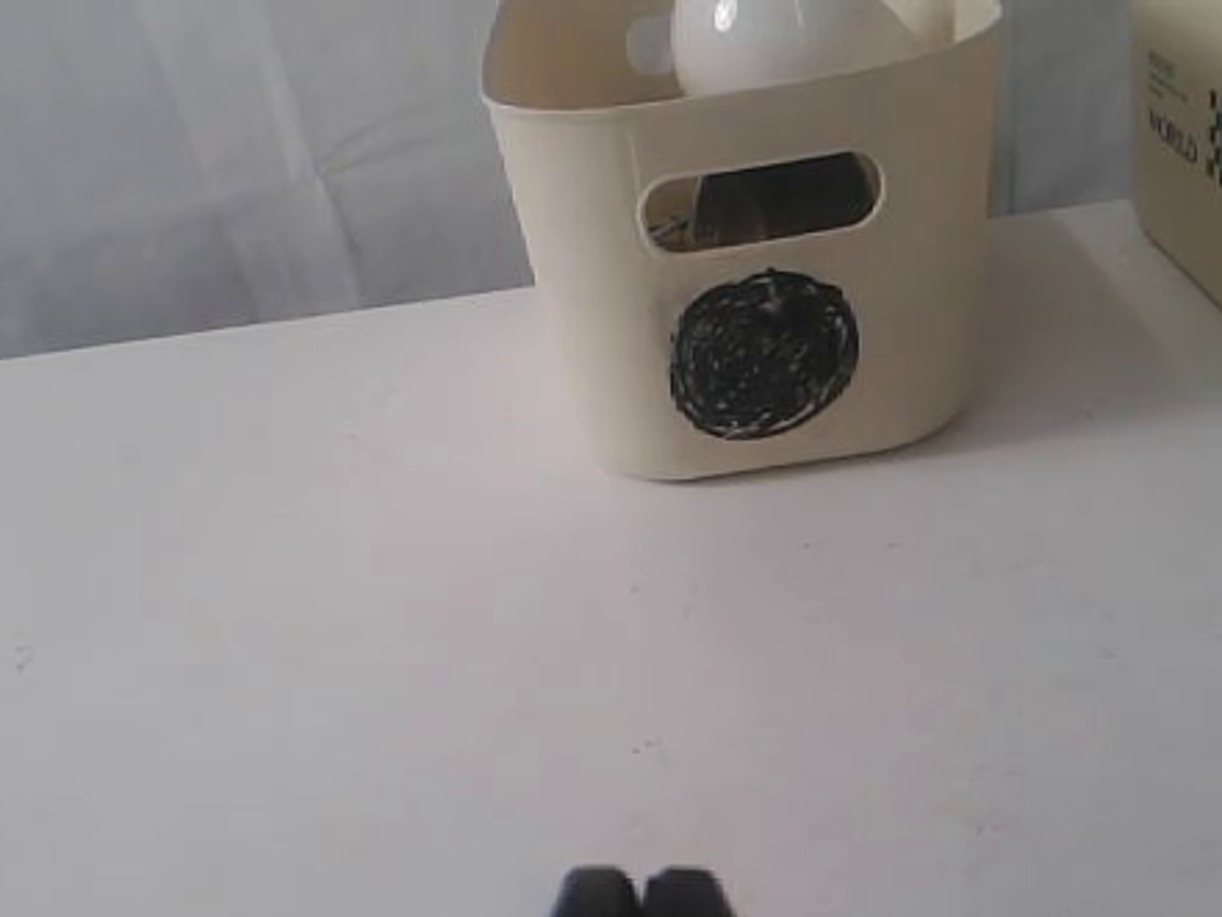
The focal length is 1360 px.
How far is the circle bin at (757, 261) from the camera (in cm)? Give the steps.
True size ≈ 15.8 cm
Opposite edges: (527, 239), (985, 239)
Apparent size = 985 − 527 = 458 px
Distance from the camera = focal length × true size / apparent size = 1360 × 15.8 / 458 = 46.9 cm
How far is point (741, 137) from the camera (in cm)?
42.3
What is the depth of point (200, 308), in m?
0.786
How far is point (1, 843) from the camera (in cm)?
40.2
